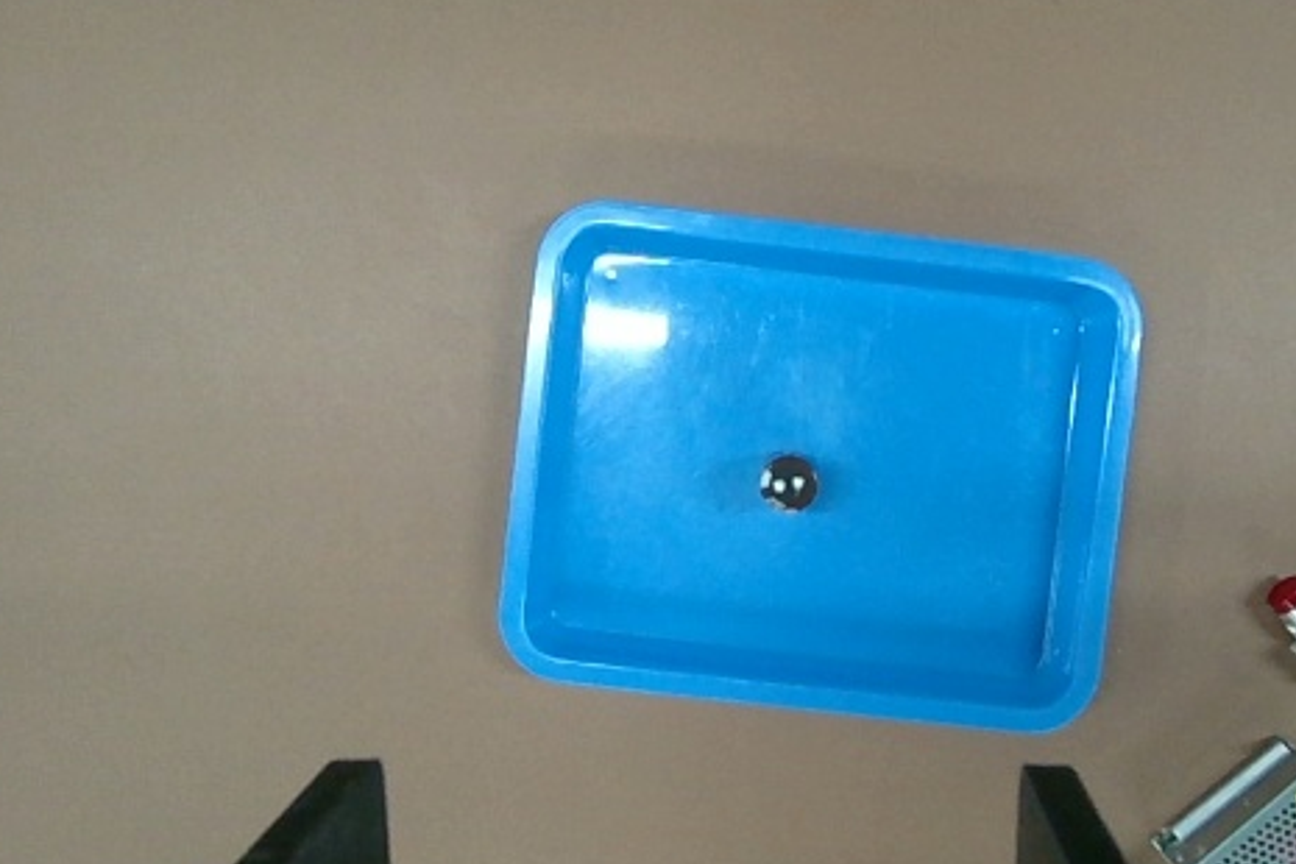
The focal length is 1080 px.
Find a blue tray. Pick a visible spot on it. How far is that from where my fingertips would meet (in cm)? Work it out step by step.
Where the fingertips would meet: at (701, 827), depth ~ 16.4 cm
Blue tray: at (932, 391), depth ~ 62.2 cm
Ahead = object depth - fingertip depth = 62.2 - 16.4 = 45.8 cm
Right of the fingertips ~ 10.4 cm
Down from the fingertips ~ -7.8 cm
Straight-line distance = sqrt(ahead**2 + right**2 + down**2) = sqrt(45.8**2 + 10.4**2 + (-7.8)**2) = 47.6 cm
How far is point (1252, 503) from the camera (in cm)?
63.0
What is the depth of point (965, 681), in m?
0.617
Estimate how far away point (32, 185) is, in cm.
60.6
